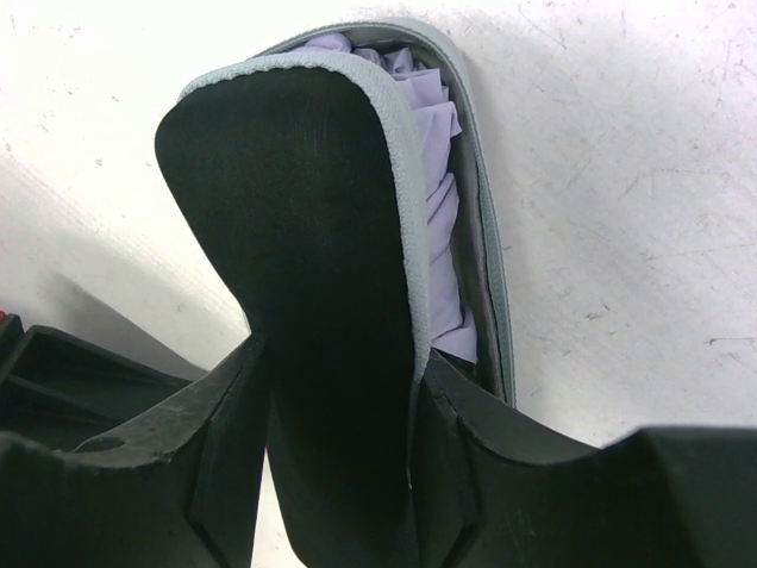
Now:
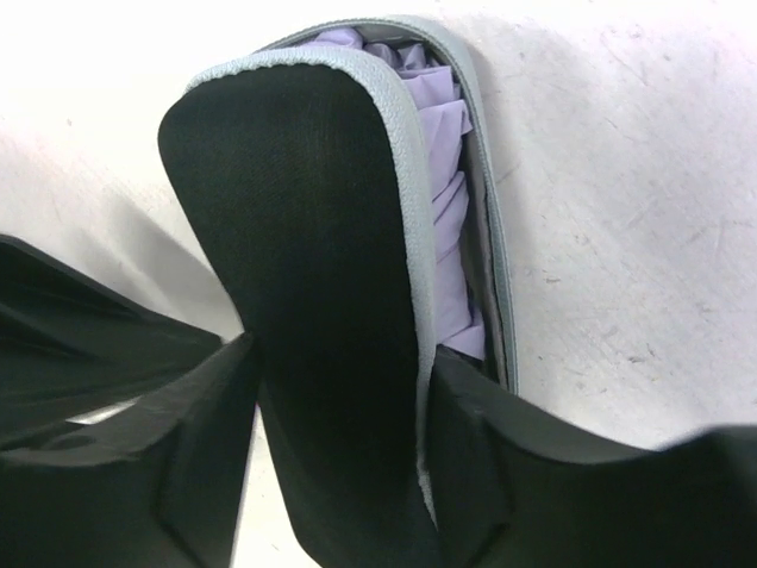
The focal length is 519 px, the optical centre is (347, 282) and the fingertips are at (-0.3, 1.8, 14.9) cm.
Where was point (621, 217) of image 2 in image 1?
[560, 177]
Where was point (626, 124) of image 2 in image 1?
[553, 87]
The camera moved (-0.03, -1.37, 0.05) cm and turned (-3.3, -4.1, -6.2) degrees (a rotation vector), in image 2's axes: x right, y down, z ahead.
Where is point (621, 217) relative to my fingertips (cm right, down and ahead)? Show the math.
In image 1: (560, 177)
Lens distortion: small
With the camera's turn undone = (560, 177) rotated by (3.3, 4.1, 6.2) degrees = (620, 168)
Shift in y = 168 − 217 = -49 px
Pixels from centre = 168 − 282 = -114 px
Depth = (focal length × move down − pixels from centre × move ahead) ÷ shift = (519 × (-1.37) − (-114) × 0.05) ÷ (-49) = (-711.03 − (-5.7)) ÷ (-49) = -705.33 ÷ (-49) = 14.4 cm
Right of the camera = (x − centre x) × depth ÷ focal length = (621 − 347) × 14.4 ÷ 519 = 7.6 cm
Down from the camera = (y − centre y) × depth ÷ focal length = (217 − 282) × 14.4 ÷ 519 = -1.8 cm
Offset = (right, down, depth) − fingertips = (7.6, -1.8, 14.4) − (-0.3, 1.8, 14.9) = (7.9, -3.6, -0.5) cm
Is that point where the fingertips would close? no
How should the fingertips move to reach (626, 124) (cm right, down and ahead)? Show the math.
In image 1: (553, 87)
Lens distortion: small
With the camera's turn undone = (553, 87) rotated by (3.3, 4.1, 6.2) degrees = (626, 72)
Shift in y = 72 − 124 = -52 px
Pixels from centre = 72 − 282 = -210 px
Depth = (focal length × move down − pixels from centre × move ahead) ÷ shift = (519 × (-1.37) − (-210) × 0.05) ÷ (-52) = (-711.03 − (-10.5)) ÷ (-52) = -700.53 ÷ (-52) = 13.5 cm
Right of the camera ≈ 7.4 cm
Down from the camera ≈ -4.2 cm
Offset = (right, down, depth) − fingertips = (7.4, -4.2, 13.5) − (-0.3, 1.8, 14.9) = (7.7, -6.0, -1.4) cm
Is that point where the fingertips would close? no
